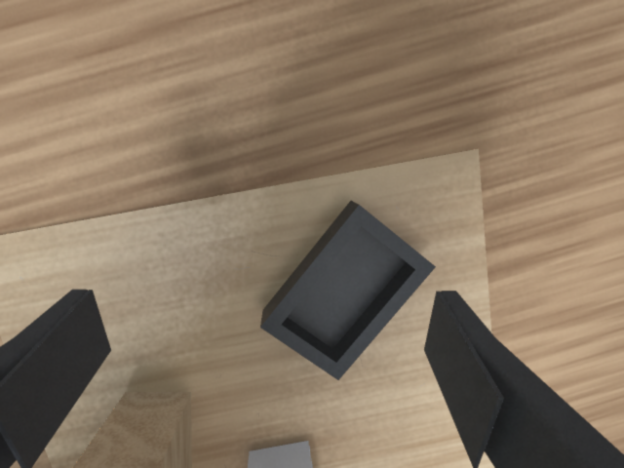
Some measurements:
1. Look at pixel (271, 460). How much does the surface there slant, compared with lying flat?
Around 90 deg
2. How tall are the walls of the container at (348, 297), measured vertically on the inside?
Around 15 millimeters
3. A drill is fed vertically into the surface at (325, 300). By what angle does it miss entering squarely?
Around 0 deg
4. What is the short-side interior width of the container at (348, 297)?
Around 38 millimeters
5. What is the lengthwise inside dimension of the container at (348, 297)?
Around 66 millimeters
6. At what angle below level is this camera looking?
Around 78 deg
